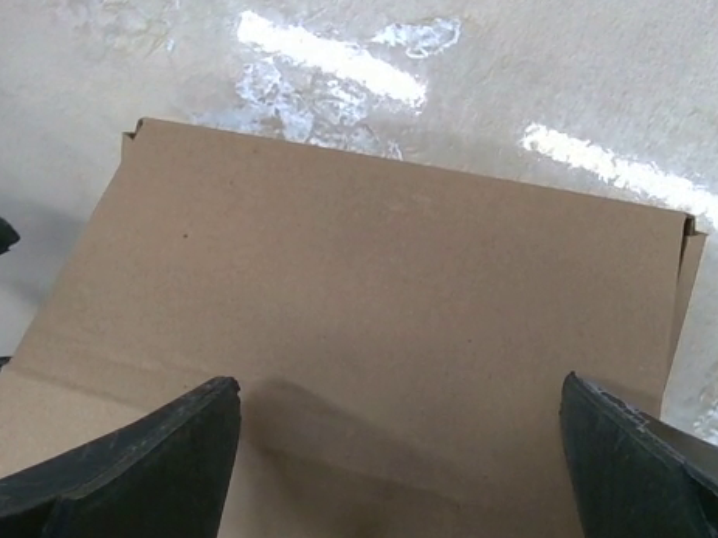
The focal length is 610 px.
Q: What's the camera depth reading for pixel column 300, row 189? Give it in cm. No need to be exact. Number only.
A: 18
Q: How far are pixel column 168, row 298 and pixel column 231, row 191 from each other? Give it in cm. No need to be exact. Number only.
A: 4
Q: Next, the distance between pixel column 28, row 428 and pixel column 562, row 264. Give it in cm. No need to be exact. Number only.
A: 15
